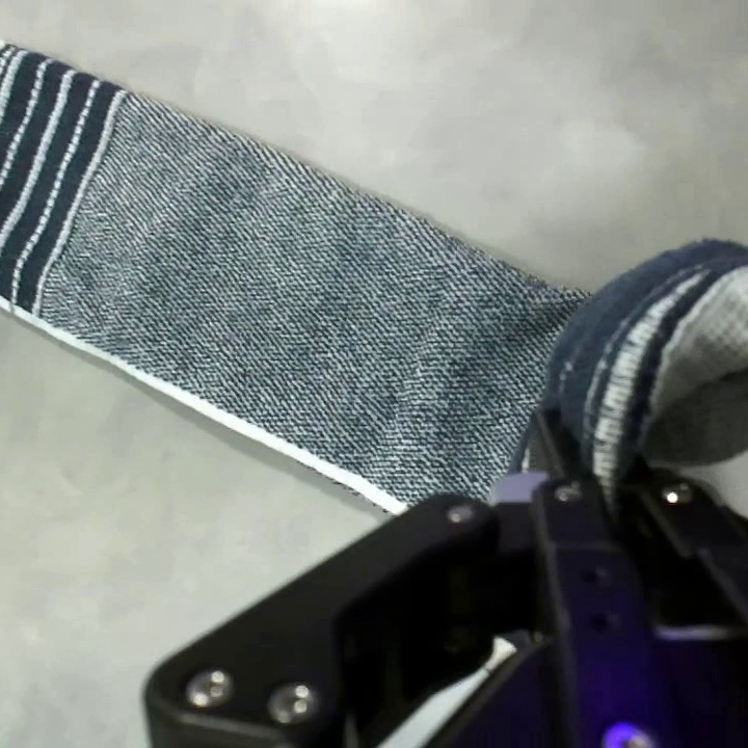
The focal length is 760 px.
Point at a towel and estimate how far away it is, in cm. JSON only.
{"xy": [321, 312], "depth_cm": 42.1}
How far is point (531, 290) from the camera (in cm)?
39.1
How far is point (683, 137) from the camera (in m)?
0.388
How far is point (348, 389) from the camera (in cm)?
41.3
